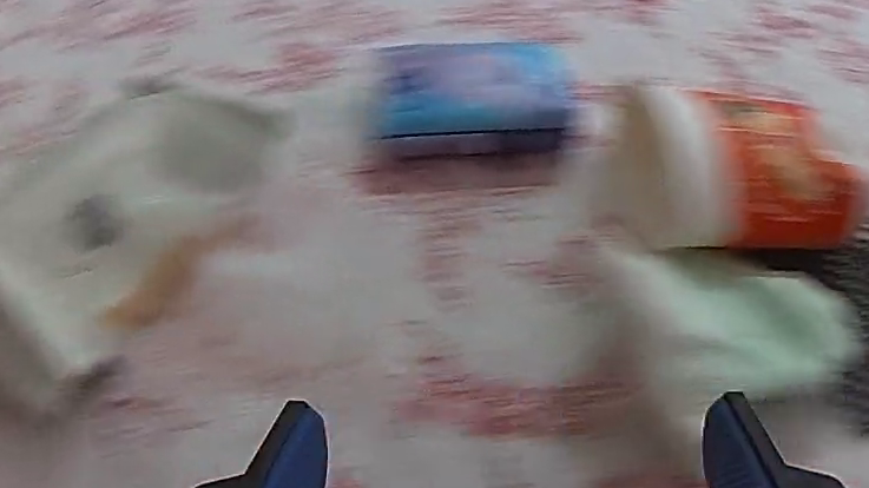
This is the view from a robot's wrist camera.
the blue packet at column 469, row 97 max extent (cm): 7.4
the orange cup at column 741, row 179 distance to camera (cm): 20.7
3D distance between the white carton at column 73, row 250 and the green rag at column 741, row 327 (cm): 19.0
